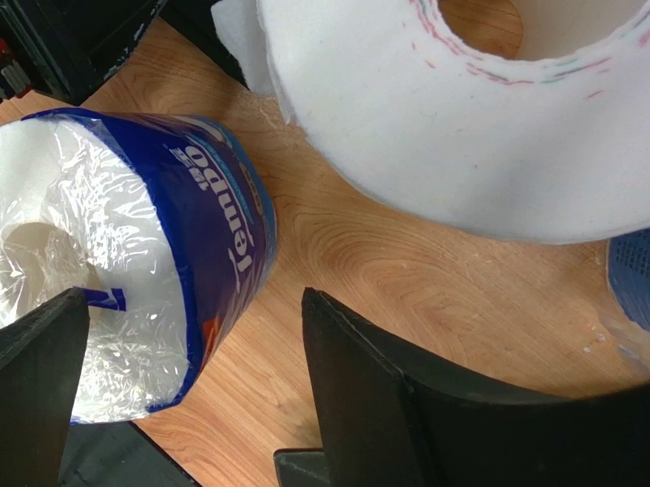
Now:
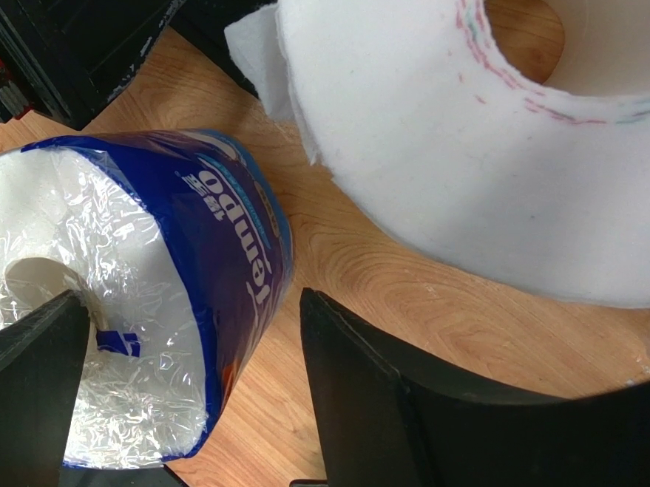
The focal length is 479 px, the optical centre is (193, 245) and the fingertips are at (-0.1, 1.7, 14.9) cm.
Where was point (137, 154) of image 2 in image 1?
[128, 126]
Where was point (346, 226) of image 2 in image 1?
[326, 206]
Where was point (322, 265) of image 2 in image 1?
[305, 244]
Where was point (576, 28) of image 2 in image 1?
[530, 16]
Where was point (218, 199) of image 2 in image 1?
[203, 171]
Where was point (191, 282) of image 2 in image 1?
[175, 241]
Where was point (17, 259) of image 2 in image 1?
[14, 224]
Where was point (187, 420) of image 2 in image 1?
[170, 368]
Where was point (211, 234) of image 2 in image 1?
[197, 205]
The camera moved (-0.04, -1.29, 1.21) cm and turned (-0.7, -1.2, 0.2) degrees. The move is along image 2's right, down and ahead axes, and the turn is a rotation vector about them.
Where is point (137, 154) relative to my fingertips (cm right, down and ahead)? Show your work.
In image 1: (128, 126)
Lens distortion: small
Corrected for the turn = (128, 126) rotated by (0.7, 1.2, -0.2) degrees = (138, 120)
Parallax in y = 120 − 154 = -34 px
Pixels from centre = 120 − 245 = -125 px
Depth = (focal length × move down − pixels from centre × move ahead) / parallax = (479 × (-1.29) − (-125) × 1.21) / (-34) = (-617.91 − (-151.25)) / (-34) = -466.66 / (-34) = 13.7 cm
Right of the camera = (x − centre x) × depth / focal length = (137 − 193) × 13.7 / 479 = -1.6 cm
Down from the camera = (y − centre y) × depth / focal length = (154 − 245) × 13.7 / 479 = -2.6 cm
Offset = (right, down, depth) − fingertips = (-1.6, -2.6, 13.7) − (-0.1, 1.7, 14.9) = (-1.5, -4.3, -1.2) cm
Between the fingers? no
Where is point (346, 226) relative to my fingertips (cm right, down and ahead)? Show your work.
In image 1: (326, 206)
Lens distortion: small
Corrected for the turn = (326, 206) rotated by (0.7, 1.2, -0.2) degrees = (337, 199)
Parallax in y = 199 − 226 = -27 px
Pixels from centre = 199 − 245 = -46 px
Depth = (focal length × move down − pixels from centre × move ahead) / parallax = (479 × (-1.29) − (-46) × 1.21) / (-27) = (-617.91 − (-55.66)) / (-27) = -562.25 / (-27) = 20.8 cm
Right of the camera = (x − centre x) × depth / focal length = (346 − 193) × 20.8 / 479 = 6.6 cm
Down from the camera = (y − centre y) × depth / focal length = (226 − 245) × 20.8 / 479 = -0.8 cm
Offset = (right, down, depth) − fingertips = (6.6, -0.8, 20.8) − (-0.1, 1.7, 14.9) = (6.7, -2.5, 5.9) cm
Between the fingers? no
